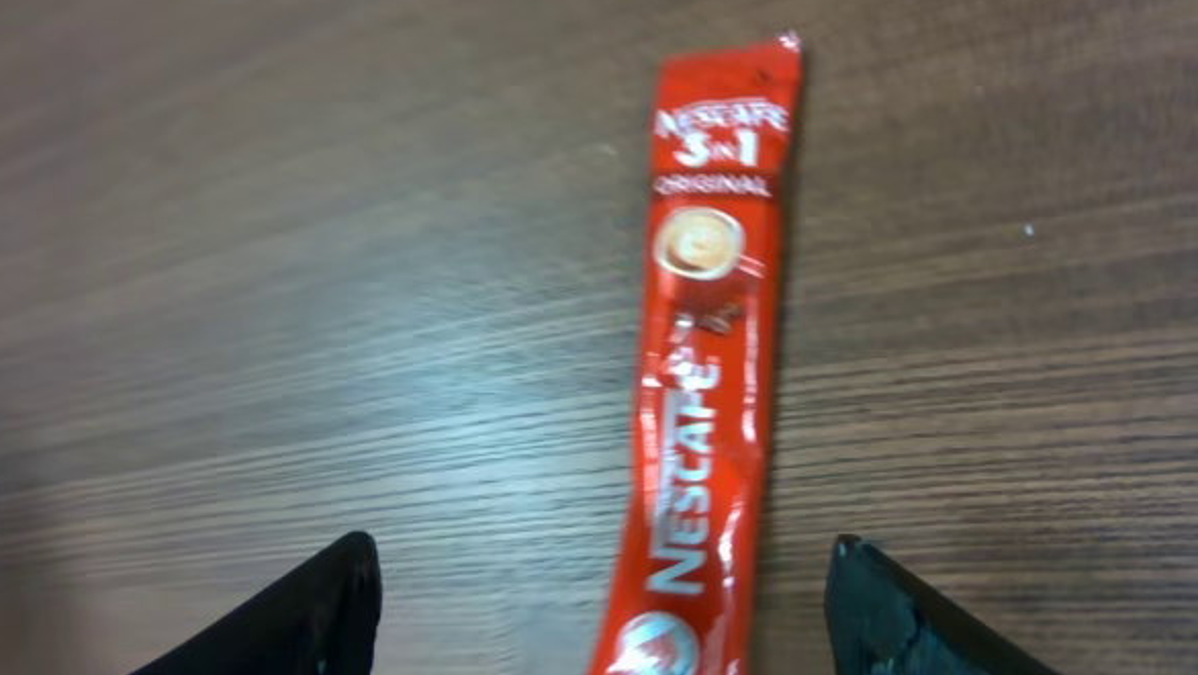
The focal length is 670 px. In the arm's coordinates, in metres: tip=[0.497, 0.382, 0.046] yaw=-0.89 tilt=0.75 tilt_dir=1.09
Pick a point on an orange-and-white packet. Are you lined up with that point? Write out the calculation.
Orange-and-white packet: at (675, 631)
Where the gripper would land if it went straight down: (675, 544)
Offset right in the image ≈ 0.000 m
Offset up in the image ≈ -0.016 m
Image right, in the arm's axes = (cos(yaw), sin(yaw)) = (cos(-0.89), sin(-0.89)) = (0.629, -0.777)
Image up, in the arm's axes = (-sin(yaw), cos(yaw)) = (0.777, 0.629)
Move = offset right × image right + offset up × image up = 0.000 × (0.629, -0.777) + (-0.016) × (0.777, 0.629) = (-0.012, -0.010) m
Goal = tip + move = (0.497, 0.382) + (-0.012, -0.010) = (0.485, 0.372) m
Length of the move = √((-0.012)² + (-0.010)²) = 0.016 m
Lined up (within 0.02 m)? 0.016 < 0.02, so yes
